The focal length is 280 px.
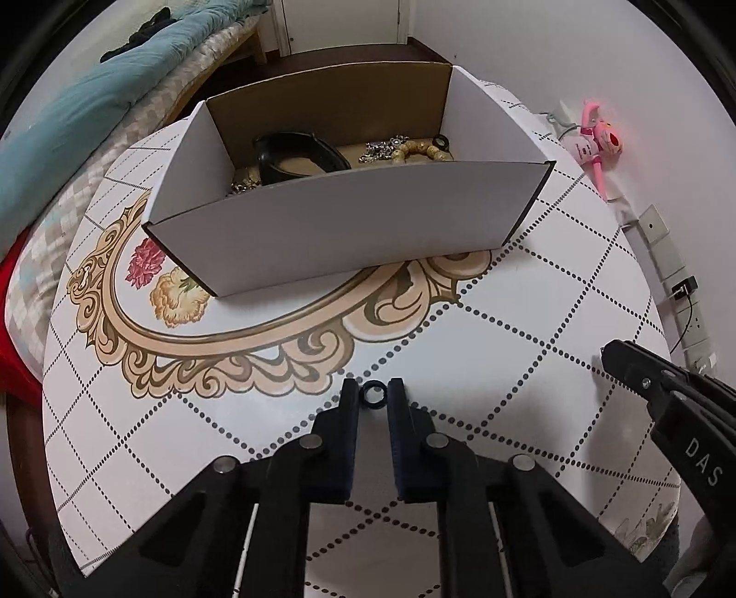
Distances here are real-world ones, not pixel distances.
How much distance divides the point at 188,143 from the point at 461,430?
207 millimetres

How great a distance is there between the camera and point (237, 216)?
0.307 ft

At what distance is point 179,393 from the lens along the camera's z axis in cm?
12.6

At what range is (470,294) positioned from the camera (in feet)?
0.478

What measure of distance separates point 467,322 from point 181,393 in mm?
161

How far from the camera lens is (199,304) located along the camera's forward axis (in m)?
0.145

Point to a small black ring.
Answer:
(372,394)

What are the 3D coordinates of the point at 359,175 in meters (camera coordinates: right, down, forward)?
(-0.004, -0.048, 0.090)

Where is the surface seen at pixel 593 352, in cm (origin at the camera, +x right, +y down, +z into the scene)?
(13.6, 2.4, 13.2)

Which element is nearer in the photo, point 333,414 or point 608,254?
point 333,414

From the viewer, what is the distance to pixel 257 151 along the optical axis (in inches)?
5.77

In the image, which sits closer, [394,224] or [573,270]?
[394,224]

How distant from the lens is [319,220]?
0.108 meters

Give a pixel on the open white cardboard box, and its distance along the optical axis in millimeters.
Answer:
(349,229), 118 millimeters

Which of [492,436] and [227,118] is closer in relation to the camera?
[492,436]

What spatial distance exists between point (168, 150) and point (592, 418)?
0.436 metres

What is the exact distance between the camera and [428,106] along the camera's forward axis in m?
0.165

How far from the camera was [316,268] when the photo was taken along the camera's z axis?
142mm

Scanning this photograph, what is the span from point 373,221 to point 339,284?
0.044 m
